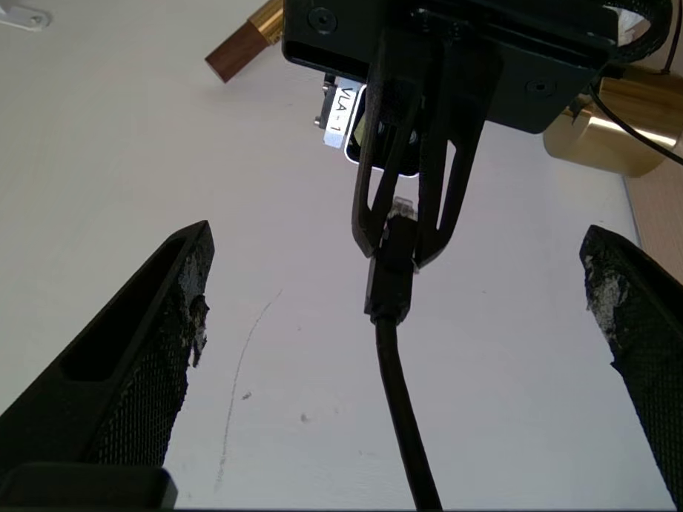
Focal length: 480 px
How far off is the spot at (575,484) from whoever took this picture?
A. 57.6 centimeters
B. 85.5 centimeters
C. 38.8 centimeters
D. 26.1 centimeters
C.
what is distance between the spot at (22,31) and the spot at (481,376)
A. 30.7 centimeters
B. 61.6 centimeters
B.
What depth does the camera see the spot at (81,163) at?
A. 27.0 centimeters
B. 47.3 centimeters
B.
